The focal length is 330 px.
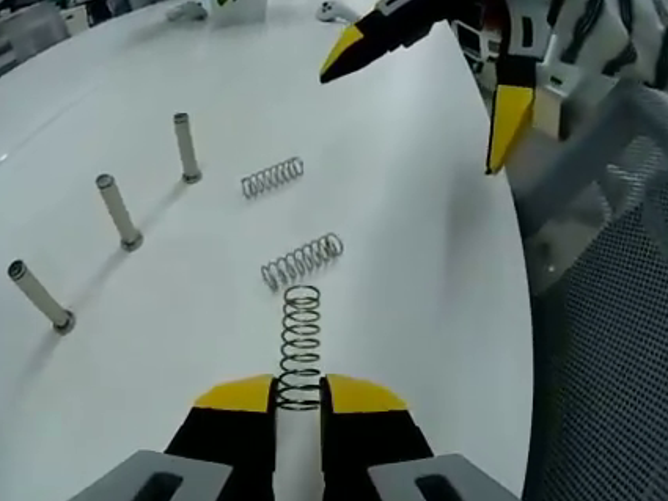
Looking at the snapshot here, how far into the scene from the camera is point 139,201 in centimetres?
22.7

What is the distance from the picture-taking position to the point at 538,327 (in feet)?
0.723

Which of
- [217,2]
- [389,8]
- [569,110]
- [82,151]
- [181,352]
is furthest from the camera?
[569,110]

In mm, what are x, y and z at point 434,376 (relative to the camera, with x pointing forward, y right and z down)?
(168, 56, 70)

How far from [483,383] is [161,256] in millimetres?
214

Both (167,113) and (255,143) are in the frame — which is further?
(167,113)

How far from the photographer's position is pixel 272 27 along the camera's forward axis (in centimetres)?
60.1

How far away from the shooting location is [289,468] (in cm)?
13.1

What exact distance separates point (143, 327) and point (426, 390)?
0.529 ft

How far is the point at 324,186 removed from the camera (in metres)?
0.258

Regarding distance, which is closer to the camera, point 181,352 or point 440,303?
point 181,352

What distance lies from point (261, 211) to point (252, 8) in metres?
0.666

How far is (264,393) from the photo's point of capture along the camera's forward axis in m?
0.093

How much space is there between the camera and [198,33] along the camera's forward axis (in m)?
0.560

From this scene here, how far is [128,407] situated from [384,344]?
0.469 ft

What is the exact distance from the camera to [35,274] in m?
0.170

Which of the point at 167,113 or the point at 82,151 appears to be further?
the point at 167,113

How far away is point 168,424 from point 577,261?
297mm

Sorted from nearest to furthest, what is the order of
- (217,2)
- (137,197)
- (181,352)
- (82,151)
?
(181,352) → (137,197) → (82,151) → (217,2)

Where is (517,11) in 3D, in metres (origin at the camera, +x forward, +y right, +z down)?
(0.134, 0.113, -0.135)

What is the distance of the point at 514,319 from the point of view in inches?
7.69

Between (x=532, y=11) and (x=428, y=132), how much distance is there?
205 mm

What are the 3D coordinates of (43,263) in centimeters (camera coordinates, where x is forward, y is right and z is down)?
(17.7, -21.5, 1.5)
